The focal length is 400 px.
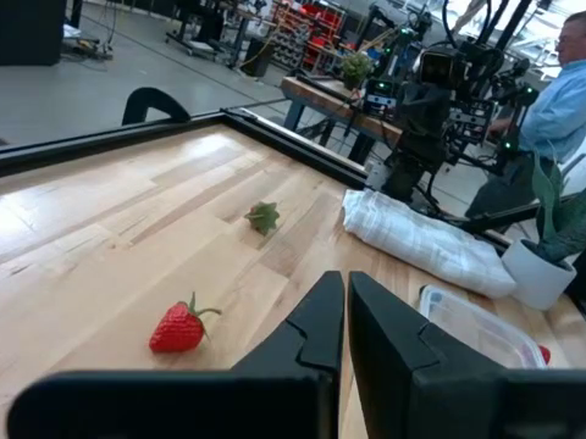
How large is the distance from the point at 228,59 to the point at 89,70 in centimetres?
198.3

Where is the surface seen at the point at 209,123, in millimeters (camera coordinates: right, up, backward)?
(-152, 176, -737)

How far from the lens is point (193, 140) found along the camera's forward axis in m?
0.645

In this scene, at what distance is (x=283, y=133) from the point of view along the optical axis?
83.1 centimetres

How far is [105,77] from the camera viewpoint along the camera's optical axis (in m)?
3.508

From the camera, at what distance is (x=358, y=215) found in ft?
1.844

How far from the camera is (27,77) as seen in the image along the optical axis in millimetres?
2883

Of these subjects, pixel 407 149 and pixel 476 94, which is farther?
pixel 407 149

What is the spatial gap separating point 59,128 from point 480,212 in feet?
8.031

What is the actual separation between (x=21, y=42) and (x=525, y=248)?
136.55 inches

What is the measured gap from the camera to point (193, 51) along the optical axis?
5168 millimetres

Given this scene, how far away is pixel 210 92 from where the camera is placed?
4.358 metres

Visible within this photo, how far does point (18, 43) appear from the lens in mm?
2860

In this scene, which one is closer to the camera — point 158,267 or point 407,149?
point 158,267

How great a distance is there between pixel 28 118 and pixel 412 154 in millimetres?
2443

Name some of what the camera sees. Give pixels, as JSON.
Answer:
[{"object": "person", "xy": [567, 90]}]

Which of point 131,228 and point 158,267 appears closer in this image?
point 158,267

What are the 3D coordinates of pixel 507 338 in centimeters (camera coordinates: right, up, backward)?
(21.5, -11.9, -38.1)
